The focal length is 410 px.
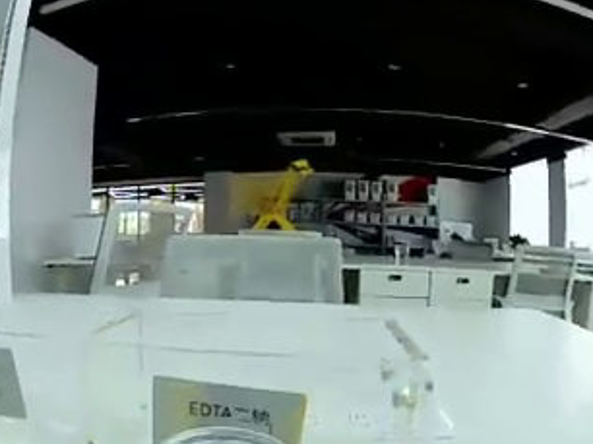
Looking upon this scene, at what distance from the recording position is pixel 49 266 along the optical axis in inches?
92.20

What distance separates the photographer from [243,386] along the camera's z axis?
119mm

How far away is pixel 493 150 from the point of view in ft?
17.506

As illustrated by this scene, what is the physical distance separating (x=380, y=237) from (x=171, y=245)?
4688mm

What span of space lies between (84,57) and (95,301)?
3315 millimetres

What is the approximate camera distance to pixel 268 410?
0.379 ft

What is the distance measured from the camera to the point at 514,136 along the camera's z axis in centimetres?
504.1

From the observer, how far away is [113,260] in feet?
4.135

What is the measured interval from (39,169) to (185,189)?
3.050 meters

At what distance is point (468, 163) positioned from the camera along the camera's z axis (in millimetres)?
5482

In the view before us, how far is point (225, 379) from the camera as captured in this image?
122mm

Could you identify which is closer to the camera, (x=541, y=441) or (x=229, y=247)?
(x=541, y=441)

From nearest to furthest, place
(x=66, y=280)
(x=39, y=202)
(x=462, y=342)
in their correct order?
1. (x=462, y=342)
2. (x=66, y=280)
3. (x=39, y=202)

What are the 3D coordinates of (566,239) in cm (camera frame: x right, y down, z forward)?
(331.4, 4.1, 420.5)

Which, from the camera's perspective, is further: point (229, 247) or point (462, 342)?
point (229, 247)

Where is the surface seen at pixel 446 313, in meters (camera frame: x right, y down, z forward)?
(0.339, 0.188, 0.854)

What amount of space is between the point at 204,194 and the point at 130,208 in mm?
4410

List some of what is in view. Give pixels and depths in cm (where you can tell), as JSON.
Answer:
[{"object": "clear reagent rack", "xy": [363, 410]}, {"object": "EDTA label", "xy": [229, 410], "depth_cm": 11.5}]
